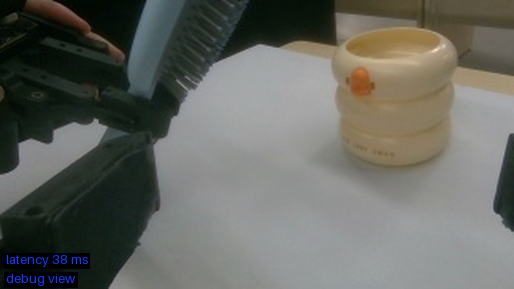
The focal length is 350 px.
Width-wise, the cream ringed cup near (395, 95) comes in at 3.9 inches.
